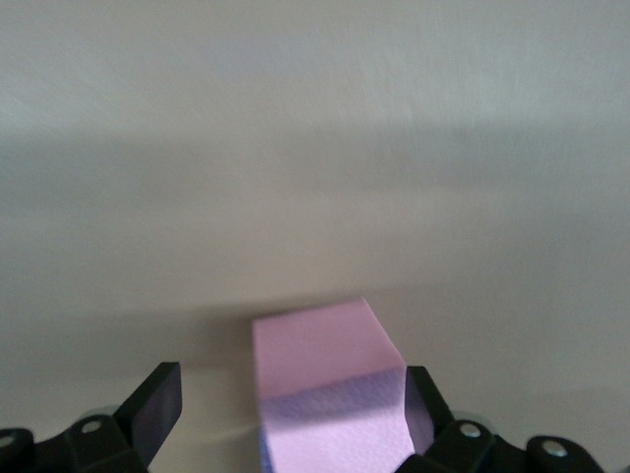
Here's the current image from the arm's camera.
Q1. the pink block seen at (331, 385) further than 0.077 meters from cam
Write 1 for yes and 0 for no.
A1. 1

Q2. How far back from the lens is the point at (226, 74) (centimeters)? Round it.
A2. Its depth is about 16 centimeters.

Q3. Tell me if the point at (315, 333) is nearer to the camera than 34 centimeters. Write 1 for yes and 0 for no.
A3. 1

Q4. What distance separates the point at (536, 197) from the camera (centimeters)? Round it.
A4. About 20 centimeters.

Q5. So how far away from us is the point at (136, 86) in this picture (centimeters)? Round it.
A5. Estimated at 16 centimeters.

